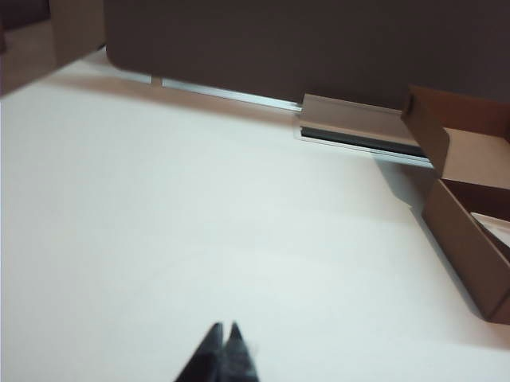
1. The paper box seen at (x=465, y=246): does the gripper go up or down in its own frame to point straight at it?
Down.
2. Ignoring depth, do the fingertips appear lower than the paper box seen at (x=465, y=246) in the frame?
Yes.
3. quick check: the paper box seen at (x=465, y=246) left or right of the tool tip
Right.
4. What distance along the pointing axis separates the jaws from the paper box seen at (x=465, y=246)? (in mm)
277 millimetres.
